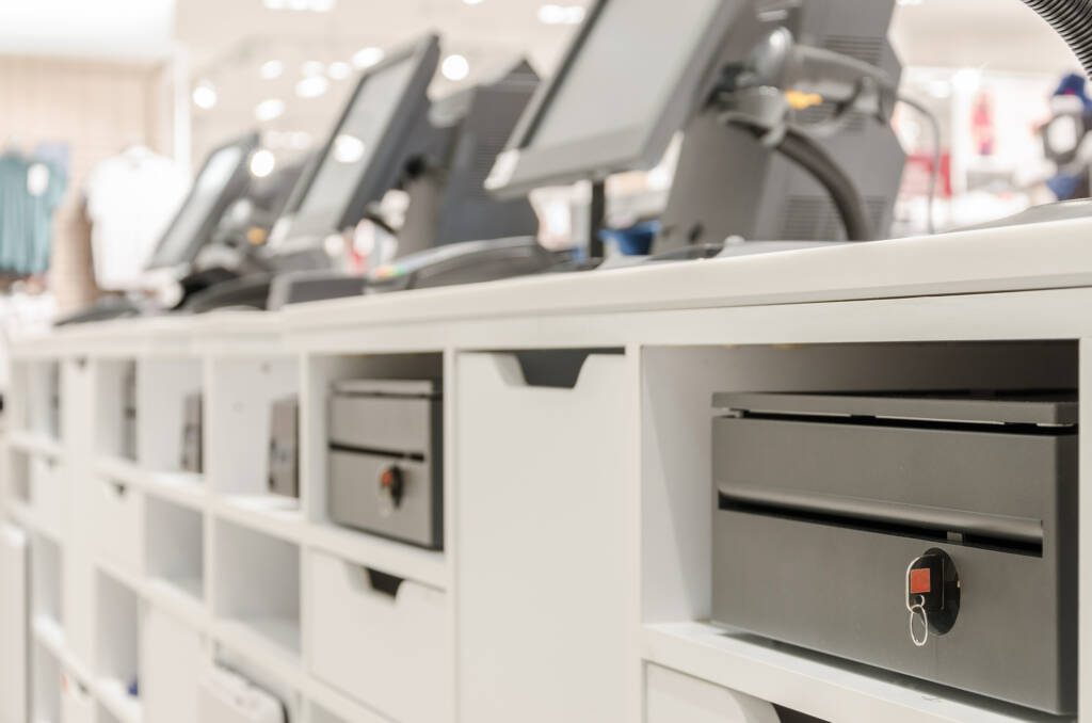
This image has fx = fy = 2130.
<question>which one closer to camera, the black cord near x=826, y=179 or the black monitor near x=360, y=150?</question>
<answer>In this photo, of the black cord near x=826, y=179 and the black monitor near x=360, y=150, the one closer to the camera is the black cord.</answer>
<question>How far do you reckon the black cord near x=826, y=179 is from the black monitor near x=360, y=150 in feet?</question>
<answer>The actual distance between the black cord near x=826, y=179 and the black monitor near x=360, y=150 is close to 3.1 ft.</answer>
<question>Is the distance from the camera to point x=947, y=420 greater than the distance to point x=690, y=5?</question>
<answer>no</answer>
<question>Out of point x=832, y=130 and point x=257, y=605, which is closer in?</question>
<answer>Comparing point x=832, y=130 and point x=257, y=605, the smaller distance from the camera belongs to point x=832, y=130.</answer>
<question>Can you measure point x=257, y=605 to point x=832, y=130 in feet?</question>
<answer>Point x=832, y=130 lies at a distance from point x=257, y=605 of about 3.0 ft.</answer>
